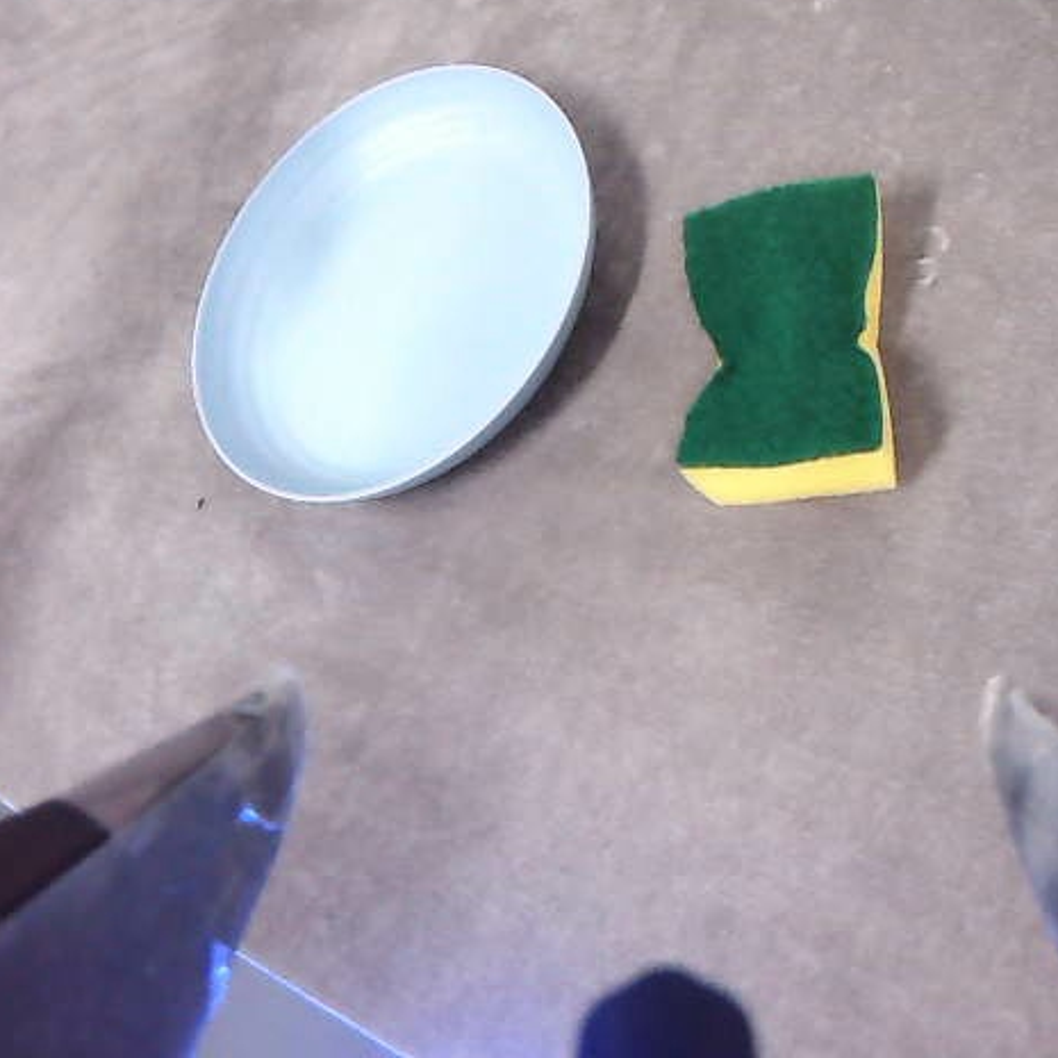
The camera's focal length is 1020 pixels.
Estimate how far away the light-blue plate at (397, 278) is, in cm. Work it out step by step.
Physical size ≈ 20.1 cm
Edges: (224, 460), (565, 119)
Size in the image = sqrt((565 - 224)^2 + (460 - 119)^2) = 482 px
Depth = focal length * physical size / size in the image = 1020 * 20.1 / 482 = 42.5 cm
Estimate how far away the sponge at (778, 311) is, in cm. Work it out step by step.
Physical size ≈ 10.3 cm
Edges: (771, 190), (789, 499)
Size in the image = sqrt((789 - 771)^2 + (499 - 190)^2) = 310 px
Depth = focal length * physical size / size in the image = 1020 * 10.3 / 310 = 33.9 cm
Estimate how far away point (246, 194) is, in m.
0.518
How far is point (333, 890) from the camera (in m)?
0.370
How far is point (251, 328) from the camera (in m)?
0.464
